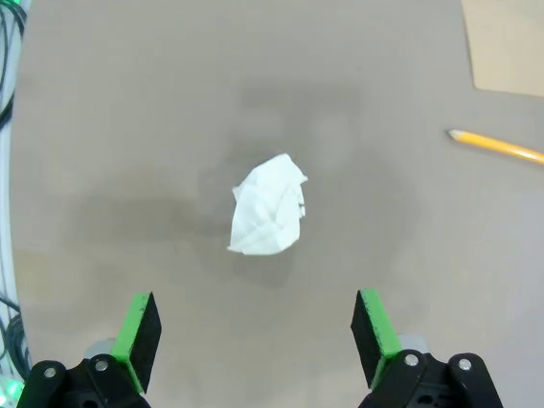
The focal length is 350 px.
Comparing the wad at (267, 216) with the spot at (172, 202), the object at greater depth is the spot at (172, 202).
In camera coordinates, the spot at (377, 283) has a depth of 242 mm.
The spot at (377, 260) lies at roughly 240 mm from the camera.
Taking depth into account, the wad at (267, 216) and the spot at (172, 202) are 75 mm apart.
